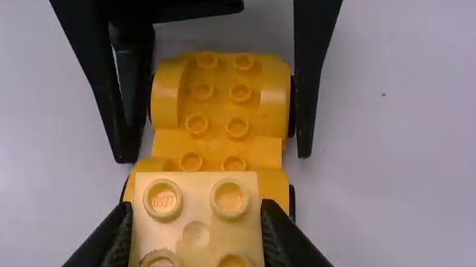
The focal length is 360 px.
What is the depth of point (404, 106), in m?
0.16
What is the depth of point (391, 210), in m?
0.14
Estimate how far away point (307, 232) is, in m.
0.14
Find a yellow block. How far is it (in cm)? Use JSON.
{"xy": [196, 238], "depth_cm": 8.5}
